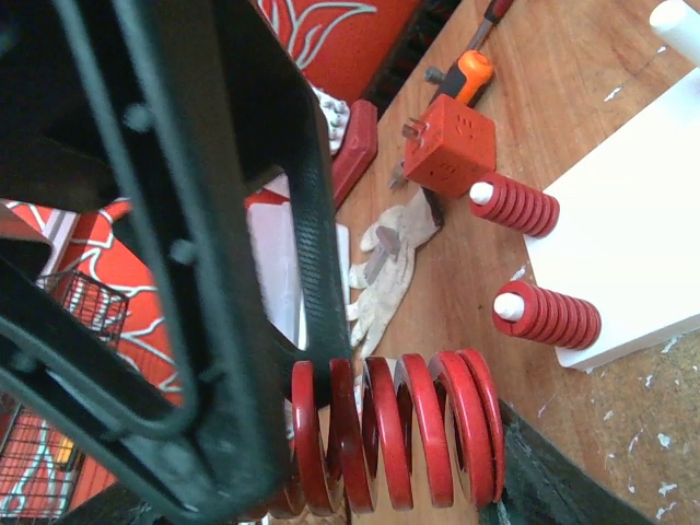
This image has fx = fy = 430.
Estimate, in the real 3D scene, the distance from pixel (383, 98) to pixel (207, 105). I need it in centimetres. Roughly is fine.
Close to 69 centimetres.
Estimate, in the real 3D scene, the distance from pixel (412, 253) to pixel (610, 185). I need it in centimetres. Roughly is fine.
Close to 23 centimetres.
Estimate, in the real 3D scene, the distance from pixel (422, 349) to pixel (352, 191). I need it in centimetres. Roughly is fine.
Close to 35 centimetres.
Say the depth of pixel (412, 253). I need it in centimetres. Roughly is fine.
Roughly 45 centimetres from the viewpoint.
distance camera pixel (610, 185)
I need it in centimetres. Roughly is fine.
25 centimetres from the camera.
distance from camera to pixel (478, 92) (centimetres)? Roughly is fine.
43 centimetres, roughly.
